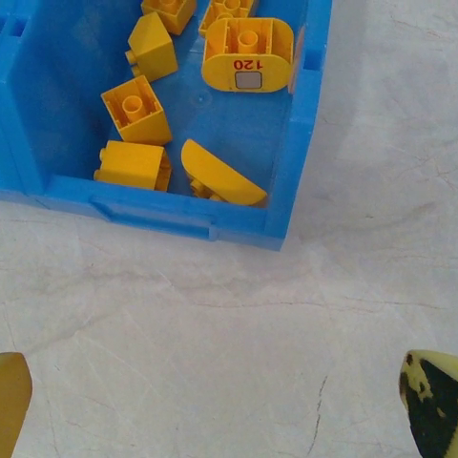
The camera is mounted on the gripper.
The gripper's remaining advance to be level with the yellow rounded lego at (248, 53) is 8.0 inches.
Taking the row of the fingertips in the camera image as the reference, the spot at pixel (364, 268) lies above it.
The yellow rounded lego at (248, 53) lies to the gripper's right.
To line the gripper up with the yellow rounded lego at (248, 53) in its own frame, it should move 0.9 inches to the right and 2.7 inches up.
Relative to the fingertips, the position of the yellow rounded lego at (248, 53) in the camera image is higher.
